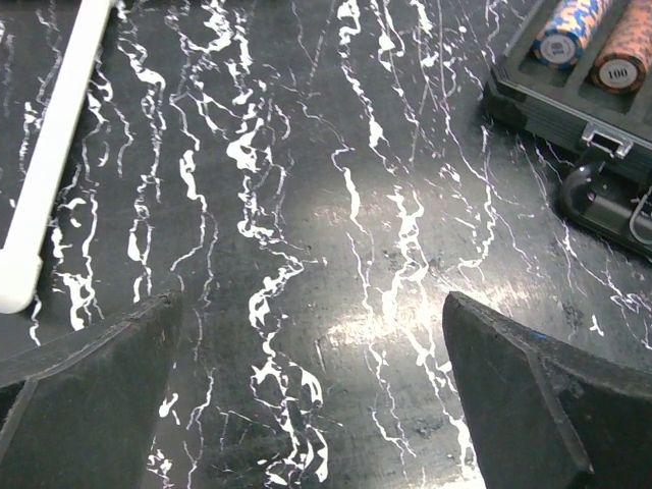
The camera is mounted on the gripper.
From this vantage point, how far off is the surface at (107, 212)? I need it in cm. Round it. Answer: approx. 40 cm
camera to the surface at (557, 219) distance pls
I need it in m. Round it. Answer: approx. 0.38 m
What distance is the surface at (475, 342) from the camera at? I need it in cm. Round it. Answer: approx. 12 cm
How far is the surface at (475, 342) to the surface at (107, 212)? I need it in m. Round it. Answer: approx. 0.37 m
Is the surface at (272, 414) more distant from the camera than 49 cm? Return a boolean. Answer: false
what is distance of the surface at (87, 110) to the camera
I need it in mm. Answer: approx. 438 mm
